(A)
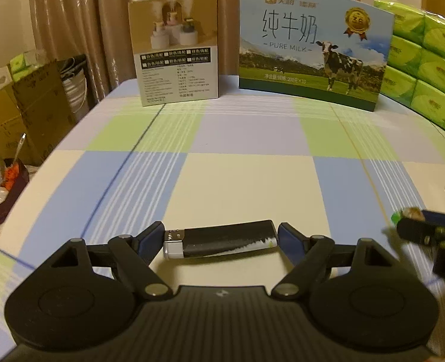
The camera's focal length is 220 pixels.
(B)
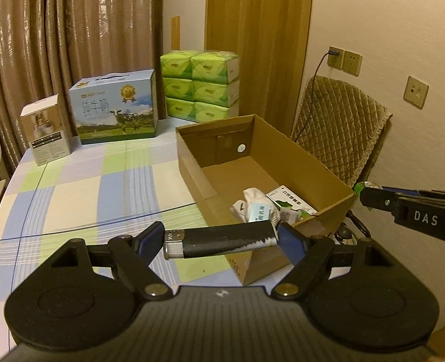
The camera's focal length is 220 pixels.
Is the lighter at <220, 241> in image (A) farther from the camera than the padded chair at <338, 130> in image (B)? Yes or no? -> No
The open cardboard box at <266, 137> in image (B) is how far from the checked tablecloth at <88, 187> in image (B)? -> 0.482 m
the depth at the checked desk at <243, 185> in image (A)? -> 0.220 m
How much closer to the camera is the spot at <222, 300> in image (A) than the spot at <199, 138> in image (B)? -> 0.474 m
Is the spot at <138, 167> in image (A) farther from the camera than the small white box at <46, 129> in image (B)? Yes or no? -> No
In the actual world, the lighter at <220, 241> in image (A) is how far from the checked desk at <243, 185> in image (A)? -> 0.084 m
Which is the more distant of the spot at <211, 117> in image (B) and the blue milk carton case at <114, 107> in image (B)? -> The spot at <211, 117> in image (B)
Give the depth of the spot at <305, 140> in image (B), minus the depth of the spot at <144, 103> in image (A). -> 0.627 m
